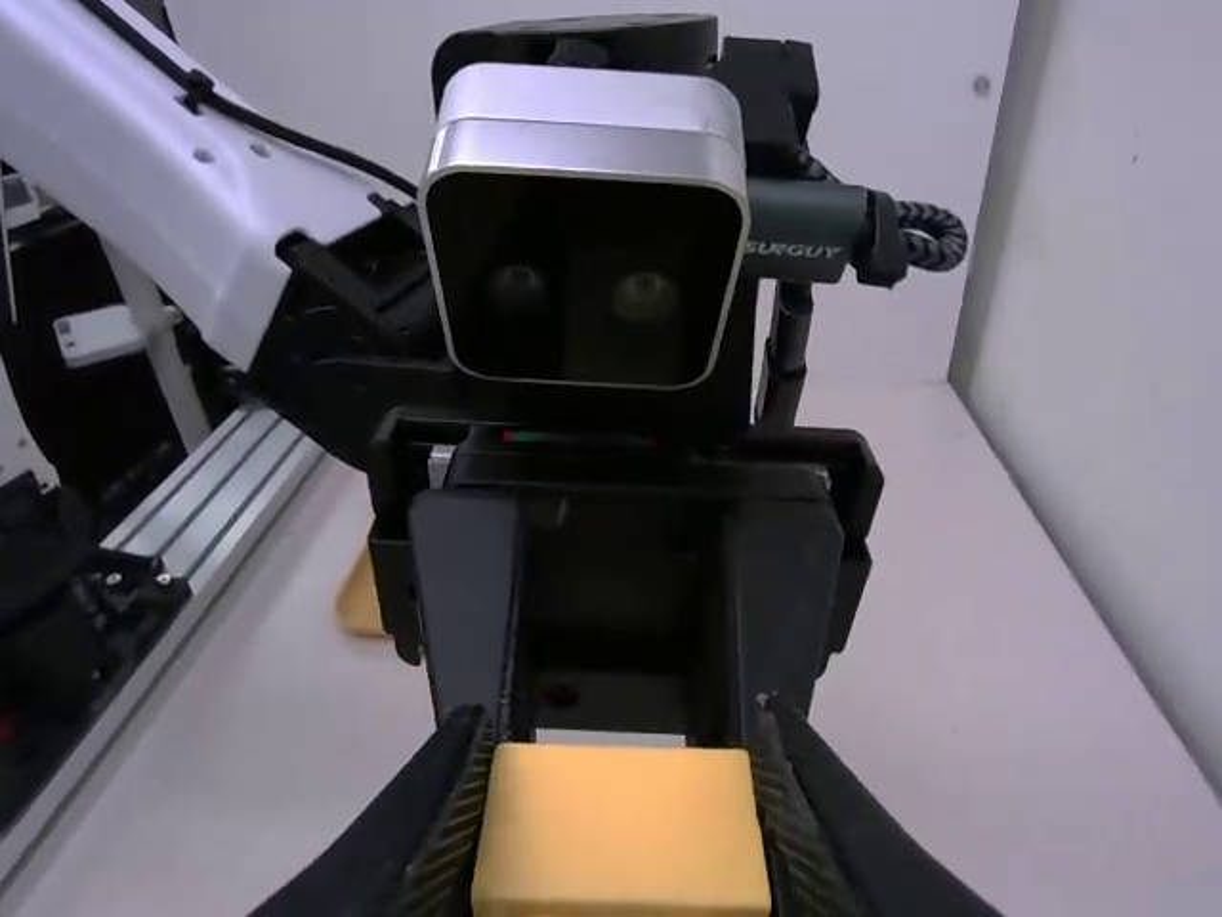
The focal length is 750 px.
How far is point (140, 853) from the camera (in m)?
0.430
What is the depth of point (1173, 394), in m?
0.499
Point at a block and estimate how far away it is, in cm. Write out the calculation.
Pixel: (623, 830)
Edges: (482, 830), (758, 830)
Apparent size = 758 − 482 = 276 px
Physical size ≈ 3.1 cm
Distance from the camera = focal length × physical size / apparent size = 750 × 3.1 / 276 = 8.4 cm
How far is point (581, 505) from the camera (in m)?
0.139
